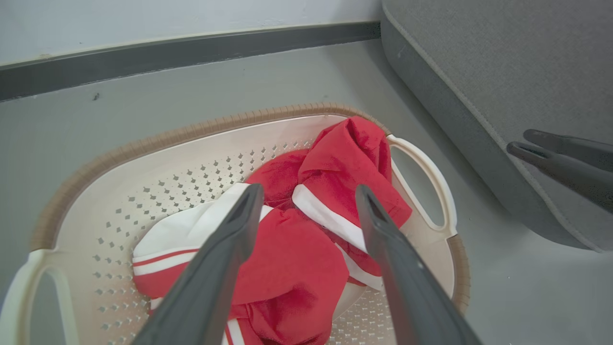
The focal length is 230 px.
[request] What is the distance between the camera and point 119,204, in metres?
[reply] Around 0.183 metres.
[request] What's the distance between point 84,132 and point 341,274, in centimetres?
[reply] Around 38.1 centimetres.
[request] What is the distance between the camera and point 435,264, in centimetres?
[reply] Around 22.8 centimetres.
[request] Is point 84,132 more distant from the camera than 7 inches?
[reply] Yes.
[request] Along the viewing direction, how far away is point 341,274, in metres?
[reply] Around 0.213 metres.
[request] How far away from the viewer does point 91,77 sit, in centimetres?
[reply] Around 32.5 centimetres.
